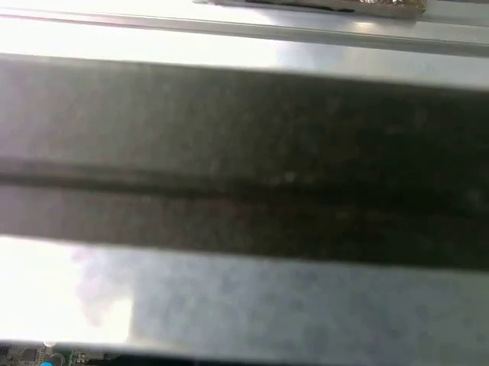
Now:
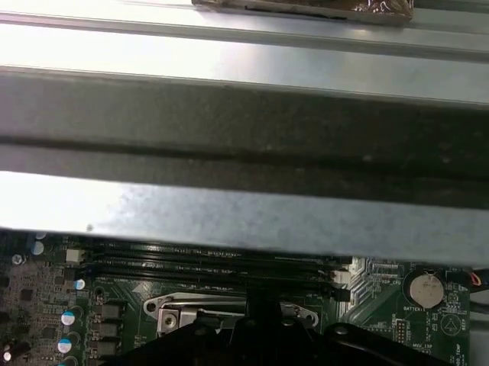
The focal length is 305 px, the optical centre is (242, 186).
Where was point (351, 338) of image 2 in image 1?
out of view
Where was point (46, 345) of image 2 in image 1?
out of view
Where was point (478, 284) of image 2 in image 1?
out of view
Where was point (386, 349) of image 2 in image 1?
out of view
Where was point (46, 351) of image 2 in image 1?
out of view
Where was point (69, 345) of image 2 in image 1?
out of view
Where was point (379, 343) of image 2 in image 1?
out of view
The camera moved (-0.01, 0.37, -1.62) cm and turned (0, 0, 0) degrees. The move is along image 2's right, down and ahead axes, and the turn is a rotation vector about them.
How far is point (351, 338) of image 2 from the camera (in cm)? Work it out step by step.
Match in image 1: out of view, so can't triangulate
Depth ~ 10.2 cm
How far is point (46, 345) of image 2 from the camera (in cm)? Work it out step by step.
Match in image 1: out of view, so can't triangulate
Depth ~ 17.6 cm
